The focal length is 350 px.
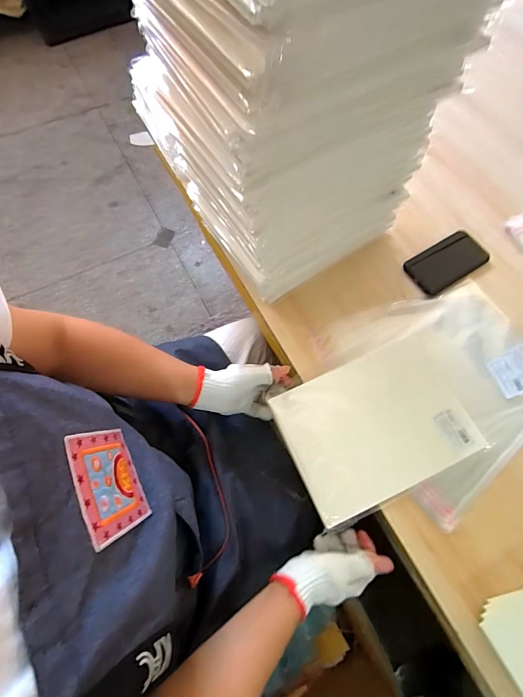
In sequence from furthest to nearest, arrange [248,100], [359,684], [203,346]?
[359,684] > [203,346] > [248,100]

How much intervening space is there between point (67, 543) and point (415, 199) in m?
0.708

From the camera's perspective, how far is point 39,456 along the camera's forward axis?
0.747 feet

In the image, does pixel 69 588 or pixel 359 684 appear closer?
pixel 69 588

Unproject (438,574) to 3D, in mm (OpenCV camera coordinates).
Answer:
(223, 284, 442)

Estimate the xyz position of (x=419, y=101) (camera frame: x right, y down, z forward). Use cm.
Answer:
(16.4, -25.7, 36.5)

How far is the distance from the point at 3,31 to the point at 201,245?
1681 millimetres

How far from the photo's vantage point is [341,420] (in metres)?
0.499

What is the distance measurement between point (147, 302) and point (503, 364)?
4.161 feet

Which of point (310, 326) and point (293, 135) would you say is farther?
point (310, 326)

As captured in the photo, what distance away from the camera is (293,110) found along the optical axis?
27.7 cm

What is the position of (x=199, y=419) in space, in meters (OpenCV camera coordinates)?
(-0.095, 0.108, 0.534)

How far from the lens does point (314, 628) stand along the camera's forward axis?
0.864 m

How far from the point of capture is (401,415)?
19.89 inches

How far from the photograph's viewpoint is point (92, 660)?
0.636 feet

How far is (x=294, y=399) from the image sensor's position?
0.514m

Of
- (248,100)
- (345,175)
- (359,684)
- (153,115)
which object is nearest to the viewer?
(248,100)

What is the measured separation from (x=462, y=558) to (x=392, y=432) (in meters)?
0.173

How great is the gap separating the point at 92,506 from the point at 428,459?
0.425 metres

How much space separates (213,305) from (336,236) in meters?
1.009

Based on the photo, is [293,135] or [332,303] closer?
[293,135]

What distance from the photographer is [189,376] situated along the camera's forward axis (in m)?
0.465

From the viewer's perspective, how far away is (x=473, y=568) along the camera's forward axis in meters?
0.444
